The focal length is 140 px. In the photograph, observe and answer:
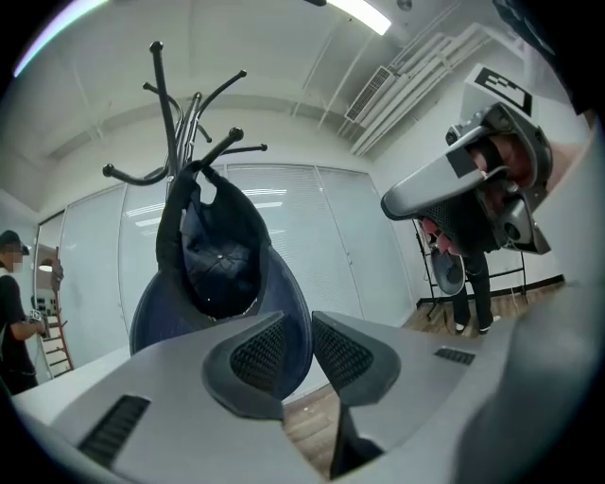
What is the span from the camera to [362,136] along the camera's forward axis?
1.770 metres

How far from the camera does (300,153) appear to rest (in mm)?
1647

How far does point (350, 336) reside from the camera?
68 mm

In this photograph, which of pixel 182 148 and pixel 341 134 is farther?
pixel 341 134

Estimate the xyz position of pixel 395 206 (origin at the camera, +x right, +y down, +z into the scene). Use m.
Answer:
(0.074, -0.028, 0.100)

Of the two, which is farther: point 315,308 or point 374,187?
point 374,187

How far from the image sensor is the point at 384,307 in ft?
5.179

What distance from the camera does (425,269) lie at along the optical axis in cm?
178.2

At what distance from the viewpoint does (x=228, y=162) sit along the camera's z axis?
128.4cm

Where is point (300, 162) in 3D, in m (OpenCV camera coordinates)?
(-0.022, -0.967, 1.609)

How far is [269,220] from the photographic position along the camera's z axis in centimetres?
130.4

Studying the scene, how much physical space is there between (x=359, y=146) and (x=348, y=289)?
6.965 ft

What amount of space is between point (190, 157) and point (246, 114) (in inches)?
84.74

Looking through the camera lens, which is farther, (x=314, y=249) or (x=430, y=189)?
(x=314, y=249)

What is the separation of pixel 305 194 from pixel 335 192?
415 millimetres

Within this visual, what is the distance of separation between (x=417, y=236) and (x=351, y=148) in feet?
5.655

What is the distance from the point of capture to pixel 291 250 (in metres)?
1.309
